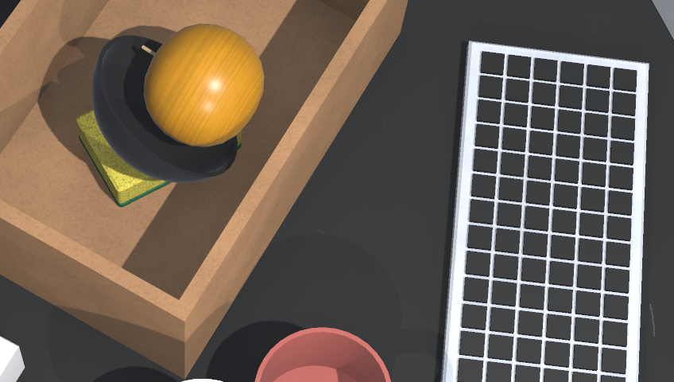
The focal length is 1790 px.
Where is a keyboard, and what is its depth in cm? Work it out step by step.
Location: (548, 219)
Opposite edges: (453, 211), (643, 225)
Span in pixels = √((643 - 453)² + (225 - 211)²) = 191 px
Physical span ≈ 13.1 cm
Depth = focal length × physical span / span in pixels = 1790 × 13.1 / 191 = 122.8 cm
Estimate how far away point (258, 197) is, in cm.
110.0
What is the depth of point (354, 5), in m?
1.268
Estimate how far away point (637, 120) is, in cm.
126.0
